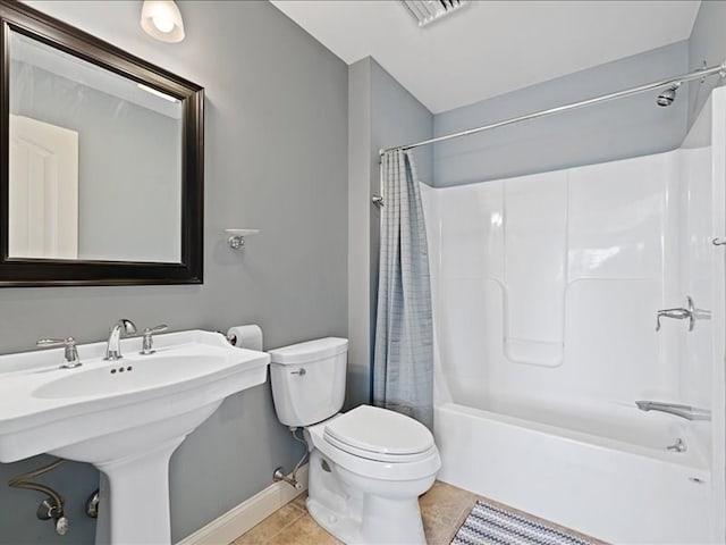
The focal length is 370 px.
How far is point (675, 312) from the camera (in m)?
1.59
